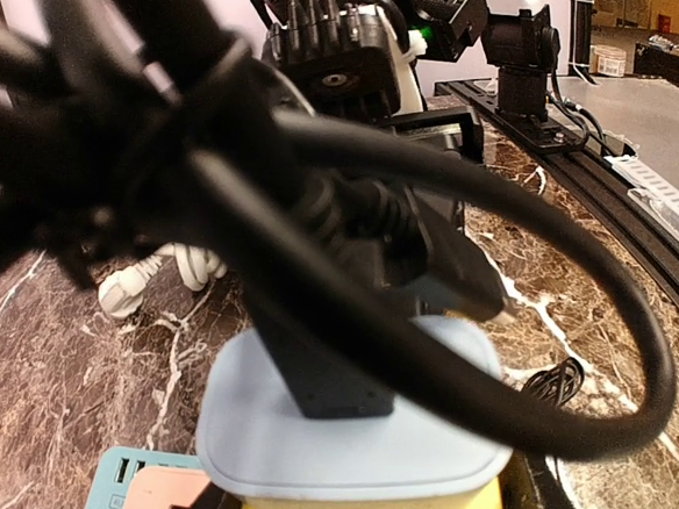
### Estimate the real-world distance between the surface at (158, 174) and the surface at (588, 63). [millimetres] A rough figure will do.
about 827 millimeters

### Tell me if the surface at (588, 63) is farther away than the surface at (142, 296).
yes

### Checking: how far is the surface at (163, 328) from my camera right now, in millimetres? A rough figure will do.
about 258 millimeters

